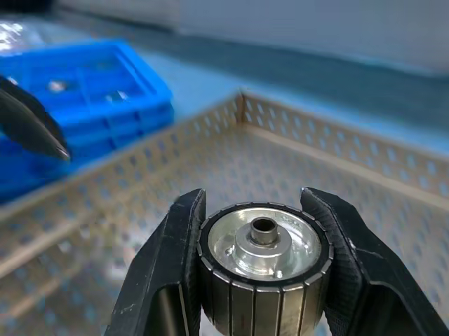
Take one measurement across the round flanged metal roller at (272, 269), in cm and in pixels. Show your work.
True size ≈ 3.0 cm
Edges: (200, 269), (330, 269)
Size in the image = 330 − 200 = 130 px
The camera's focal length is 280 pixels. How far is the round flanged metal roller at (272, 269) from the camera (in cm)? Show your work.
Depth = focal length × true size / size in the image = 280 × 3.0 / 130 = 6.5 cm
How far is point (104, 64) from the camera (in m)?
0.381
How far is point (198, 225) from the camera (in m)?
0.078
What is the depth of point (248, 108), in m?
0.314
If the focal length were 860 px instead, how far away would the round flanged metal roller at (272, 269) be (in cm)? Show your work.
Depth = focal length × true size / size in the image = 860 × 3.0 / 130 = 19.8 cm
